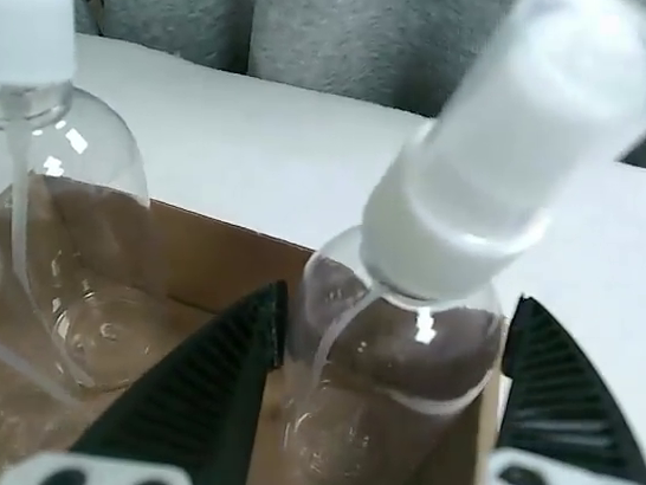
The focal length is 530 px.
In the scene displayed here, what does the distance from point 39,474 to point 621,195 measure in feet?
1.006

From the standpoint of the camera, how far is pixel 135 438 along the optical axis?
8.6 cm

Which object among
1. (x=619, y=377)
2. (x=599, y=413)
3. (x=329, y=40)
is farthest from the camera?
(x=329, y=40)

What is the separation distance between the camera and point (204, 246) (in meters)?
0.180

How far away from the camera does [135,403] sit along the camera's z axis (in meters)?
0.093

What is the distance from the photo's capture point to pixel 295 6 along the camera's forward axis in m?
0.282

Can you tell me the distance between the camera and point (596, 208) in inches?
11.24

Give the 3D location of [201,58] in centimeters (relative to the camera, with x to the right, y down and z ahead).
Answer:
(-7.4, -11.3, 32.9)

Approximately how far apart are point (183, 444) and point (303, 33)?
0.254 m

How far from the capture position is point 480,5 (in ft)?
0.828

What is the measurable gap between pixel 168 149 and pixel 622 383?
23.4 centimetres

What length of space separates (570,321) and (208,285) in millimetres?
154

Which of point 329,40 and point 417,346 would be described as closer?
point 417,346

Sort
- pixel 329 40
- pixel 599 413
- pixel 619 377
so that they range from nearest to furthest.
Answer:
pixel 599 413 → pixel 619 377 → pixel 329 40

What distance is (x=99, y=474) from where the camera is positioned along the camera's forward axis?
75 mm

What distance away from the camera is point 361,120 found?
0.314 metres

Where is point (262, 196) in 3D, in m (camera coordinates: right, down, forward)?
(-0.030, -0.022, 0.261)

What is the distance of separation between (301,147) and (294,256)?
0.132 meters

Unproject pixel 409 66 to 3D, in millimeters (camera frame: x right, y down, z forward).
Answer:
(47, -96, 291)

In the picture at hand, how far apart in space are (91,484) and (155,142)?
0.230m

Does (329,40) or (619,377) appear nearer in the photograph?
(619,377)

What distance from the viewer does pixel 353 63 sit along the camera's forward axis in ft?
0.985

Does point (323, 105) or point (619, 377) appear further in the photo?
point (323, 105)
